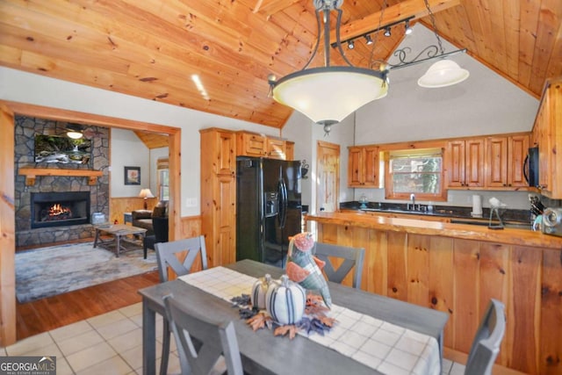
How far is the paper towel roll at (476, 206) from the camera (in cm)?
430.1
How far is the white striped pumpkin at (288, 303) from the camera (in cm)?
120.2
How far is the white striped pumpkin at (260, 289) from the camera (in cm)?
136.3
